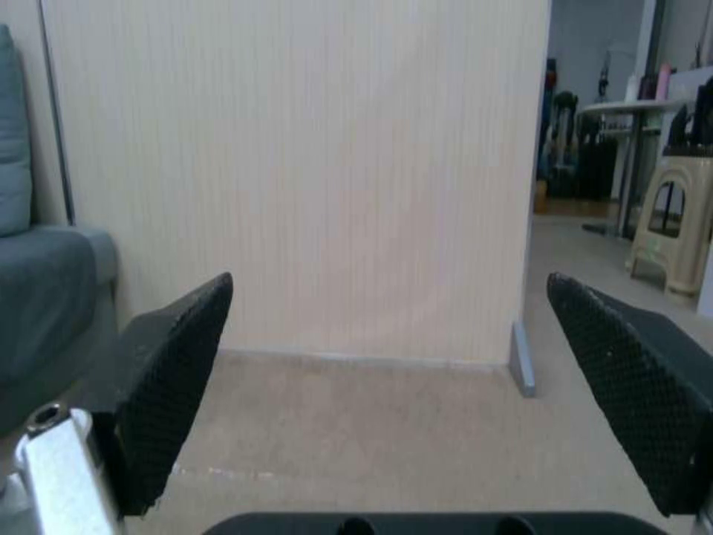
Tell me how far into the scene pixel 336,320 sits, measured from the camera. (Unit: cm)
107.3 cm.
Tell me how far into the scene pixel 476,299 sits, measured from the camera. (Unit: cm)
100.6 cm.
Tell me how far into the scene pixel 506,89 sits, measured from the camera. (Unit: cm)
86.7 cm.
